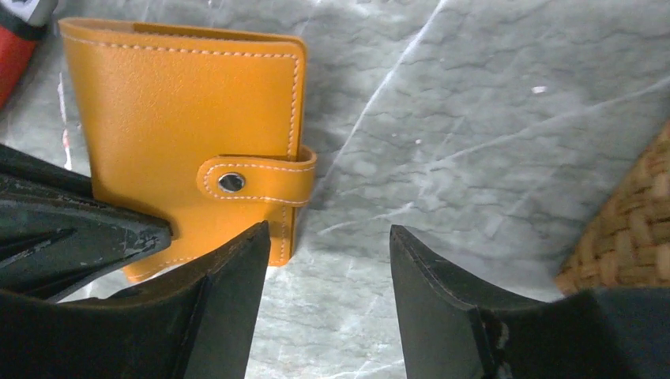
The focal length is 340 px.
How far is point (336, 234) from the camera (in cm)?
16.3
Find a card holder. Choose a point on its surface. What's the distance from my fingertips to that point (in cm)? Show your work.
Where the fingertips would meet: pixel (327, 231), depth ≈ 14.9 cm
Card holder: pixel (182, 127), depth ≈ 11.4 cm
Forward = object depth − fingertip depth = 11.4 − 14.9 = -3.5 cm
Right of the fingertips ≈ -4.7 cm
Down from the fingertips ≈ -3.9 cm
Total distance = √(forward² + right² + down²) = √((-3.5)² + (-4.7)² + (-3.9)²) = 7.0 cm
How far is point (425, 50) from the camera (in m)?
0.131
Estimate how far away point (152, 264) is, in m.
0.151
